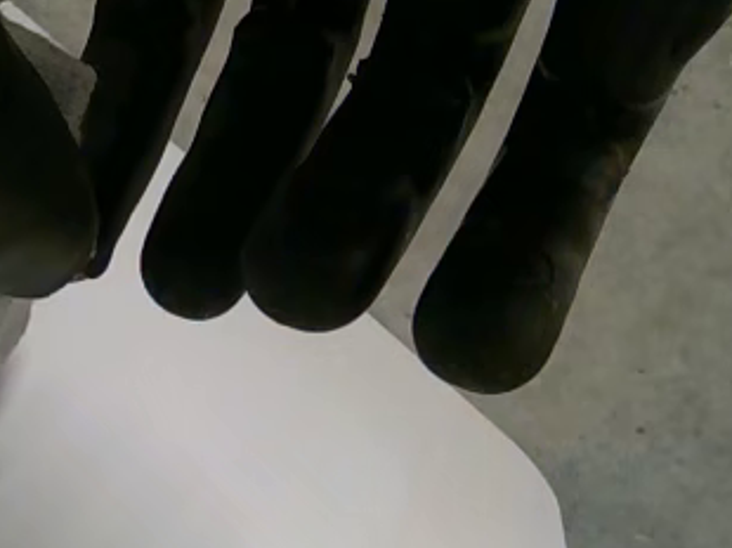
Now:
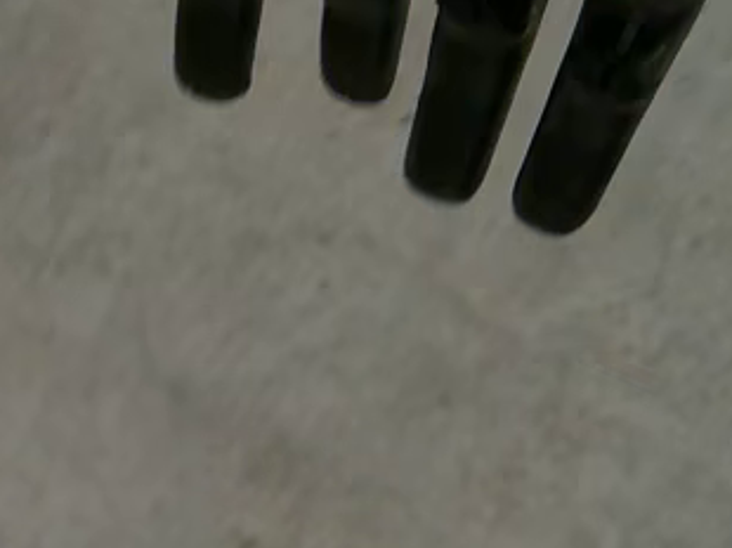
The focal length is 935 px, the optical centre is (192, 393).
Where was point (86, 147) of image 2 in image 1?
out of view
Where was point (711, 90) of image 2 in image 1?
out of view
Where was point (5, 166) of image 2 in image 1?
out of view
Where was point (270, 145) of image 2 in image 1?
out of view
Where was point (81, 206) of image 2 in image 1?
out of view
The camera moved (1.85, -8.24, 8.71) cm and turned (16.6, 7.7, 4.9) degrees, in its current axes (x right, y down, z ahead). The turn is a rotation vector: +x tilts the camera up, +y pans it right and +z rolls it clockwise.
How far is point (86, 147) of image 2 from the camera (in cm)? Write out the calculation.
In image 1: out of view, so can't triangulate
Depth ≈ 56.5 cm
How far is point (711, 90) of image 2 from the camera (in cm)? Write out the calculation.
In image 1: out of view, so can't triangulate
Depth ≈ 51.8 cm
